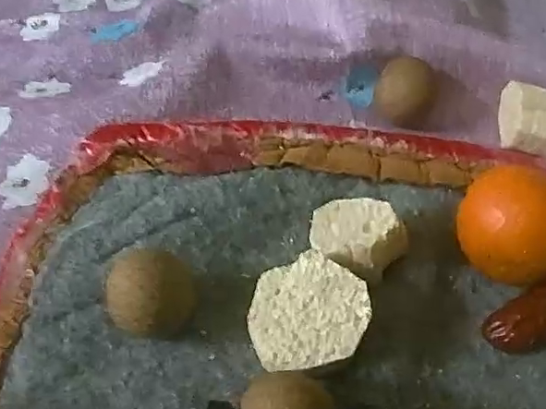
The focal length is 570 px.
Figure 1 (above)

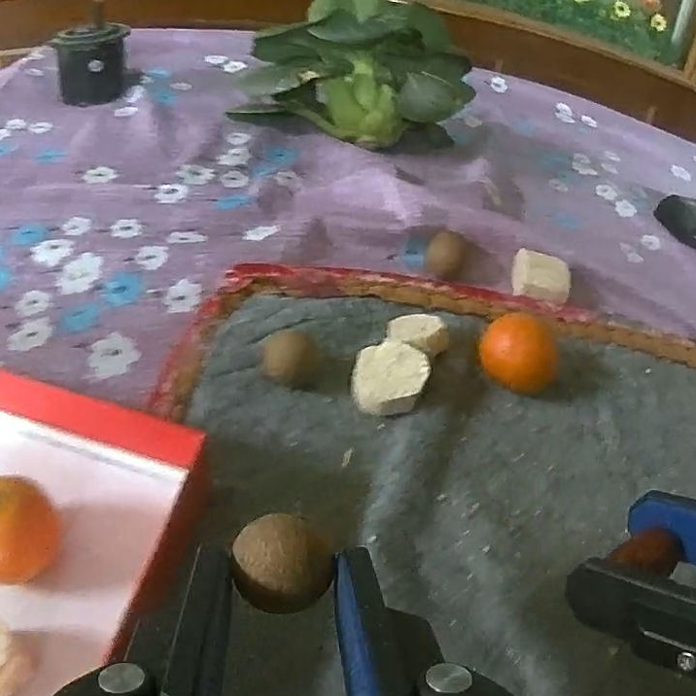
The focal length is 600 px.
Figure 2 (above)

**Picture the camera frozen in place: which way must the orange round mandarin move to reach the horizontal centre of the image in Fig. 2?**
right

